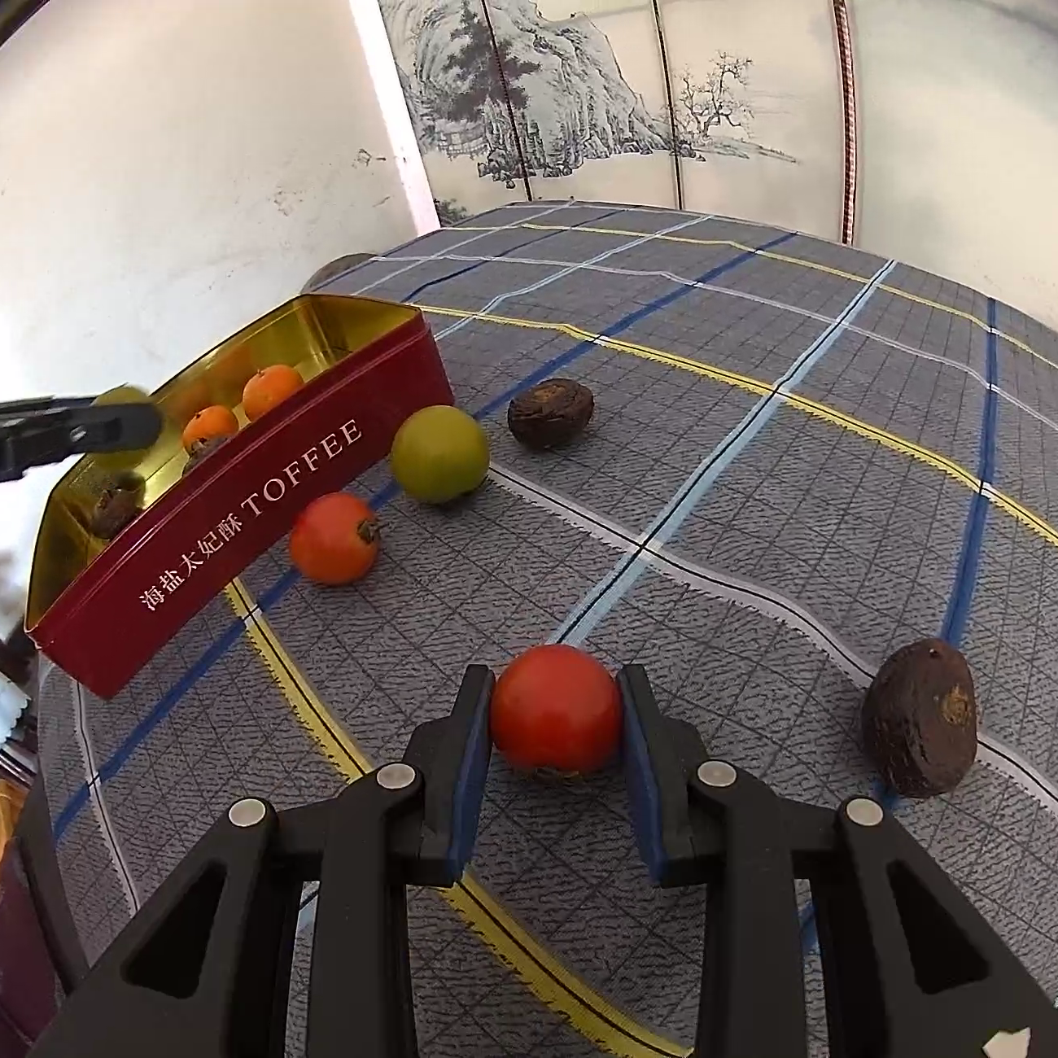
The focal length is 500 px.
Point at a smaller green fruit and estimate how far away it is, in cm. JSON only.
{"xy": [442, 446], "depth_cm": 16.7}
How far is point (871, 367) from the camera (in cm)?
21.1
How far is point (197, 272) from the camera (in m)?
1.071
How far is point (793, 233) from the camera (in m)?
0.380
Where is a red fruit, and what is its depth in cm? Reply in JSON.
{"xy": [555, 706], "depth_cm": 10.0}
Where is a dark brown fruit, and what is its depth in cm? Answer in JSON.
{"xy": [921, 710], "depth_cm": 8.4}
